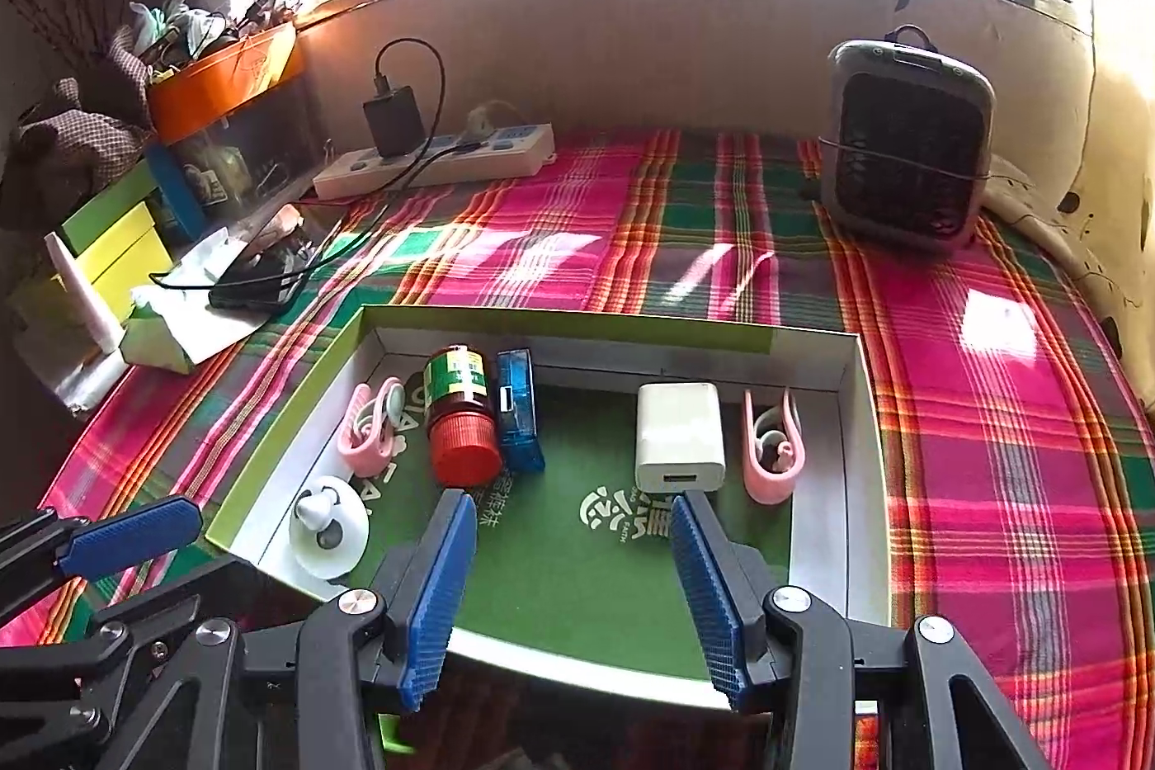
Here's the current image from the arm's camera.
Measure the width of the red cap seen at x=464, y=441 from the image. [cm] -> 2.6
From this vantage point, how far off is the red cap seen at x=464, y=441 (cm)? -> 18.5
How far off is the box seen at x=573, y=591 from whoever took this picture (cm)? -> 16.7
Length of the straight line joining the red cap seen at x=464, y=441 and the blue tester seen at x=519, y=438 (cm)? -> 2.1
